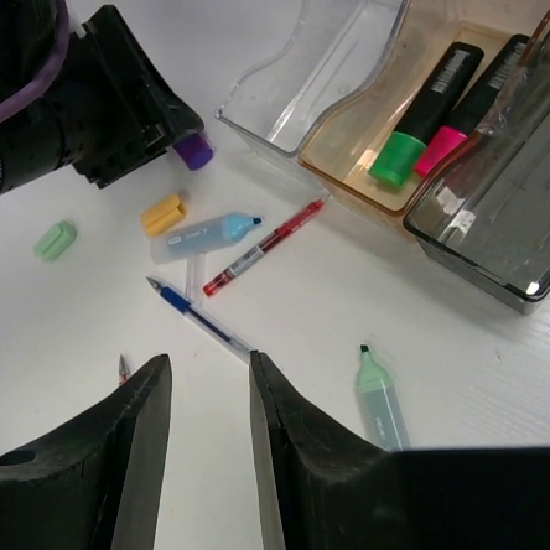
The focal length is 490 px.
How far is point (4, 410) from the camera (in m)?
0.488
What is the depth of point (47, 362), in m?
0.472
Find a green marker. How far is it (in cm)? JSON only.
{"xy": [379, 405], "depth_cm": 30.7}
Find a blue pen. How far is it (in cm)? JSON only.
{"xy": [172, 297], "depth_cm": 40.8}
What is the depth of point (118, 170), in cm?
36.3
